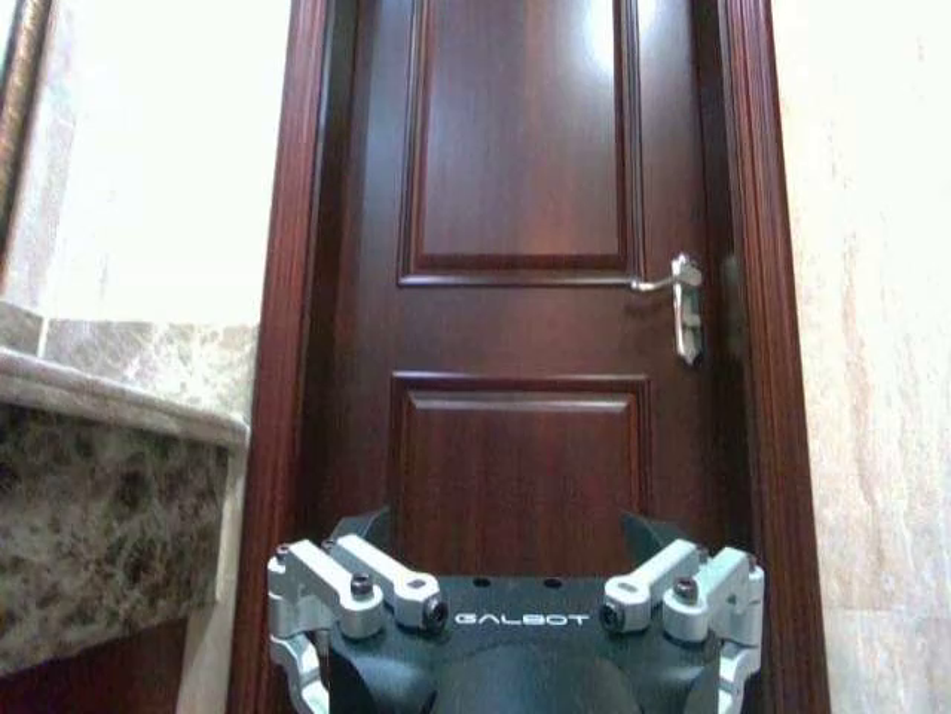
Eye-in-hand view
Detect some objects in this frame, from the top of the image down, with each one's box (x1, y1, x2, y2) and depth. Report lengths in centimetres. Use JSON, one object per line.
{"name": "dark brown wooden door", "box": [305, 0, 724, 574], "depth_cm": 85.0}
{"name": "silver door handle", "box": [630, 253, 703, 366], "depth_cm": 81.2}
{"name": "marble countertop", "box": [0, 348, 250, 448], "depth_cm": 40.6}

